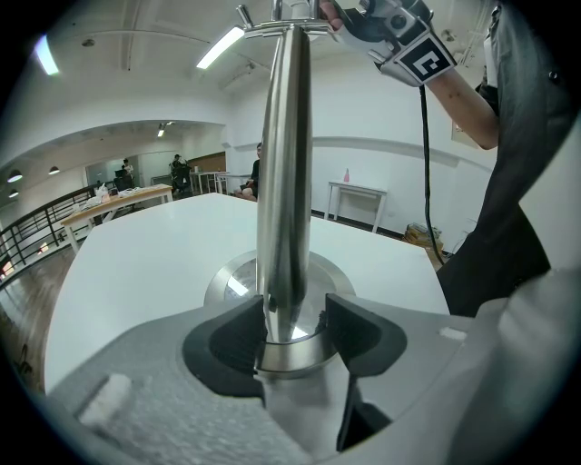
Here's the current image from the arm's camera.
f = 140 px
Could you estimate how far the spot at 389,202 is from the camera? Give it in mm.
1930 mm
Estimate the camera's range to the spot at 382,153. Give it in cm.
174.7 cm
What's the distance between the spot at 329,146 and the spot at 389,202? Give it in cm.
140.8 cm
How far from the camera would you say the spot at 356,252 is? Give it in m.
0.248 m
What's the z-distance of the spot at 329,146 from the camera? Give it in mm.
2181 mm
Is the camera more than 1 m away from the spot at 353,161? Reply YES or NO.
YES
